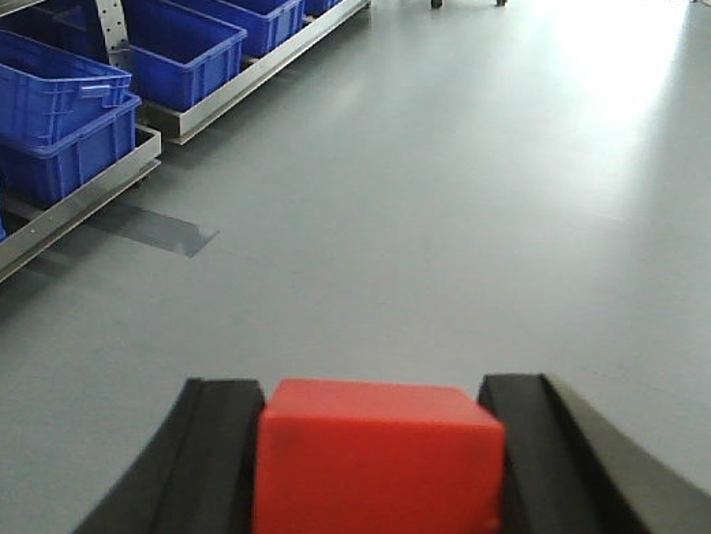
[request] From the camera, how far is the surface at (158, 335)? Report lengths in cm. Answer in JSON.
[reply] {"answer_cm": 158.4}
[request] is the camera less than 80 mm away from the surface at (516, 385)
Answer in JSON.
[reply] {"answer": false}
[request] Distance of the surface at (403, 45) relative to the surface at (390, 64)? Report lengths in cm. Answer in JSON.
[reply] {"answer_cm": 20.9}
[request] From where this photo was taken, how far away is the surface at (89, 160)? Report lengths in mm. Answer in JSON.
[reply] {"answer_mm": 1634}
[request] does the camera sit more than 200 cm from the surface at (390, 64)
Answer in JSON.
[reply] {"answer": true}
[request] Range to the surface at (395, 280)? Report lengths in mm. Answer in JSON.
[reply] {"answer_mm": 1722}
